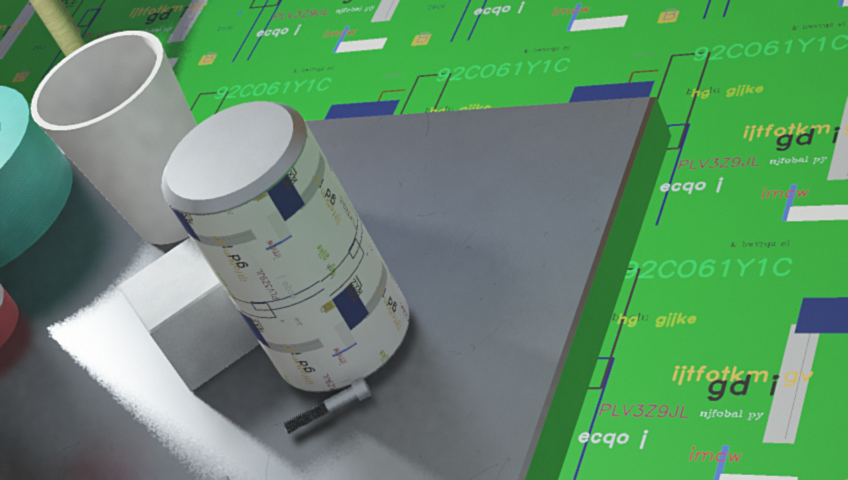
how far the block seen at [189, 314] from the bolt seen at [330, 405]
81mm
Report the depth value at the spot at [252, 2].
2415mm
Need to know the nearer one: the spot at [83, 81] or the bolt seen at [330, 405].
The bolt seen at [330, 405]
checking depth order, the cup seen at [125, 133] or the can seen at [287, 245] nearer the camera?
The can
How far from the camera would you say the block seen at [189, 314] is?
792mm
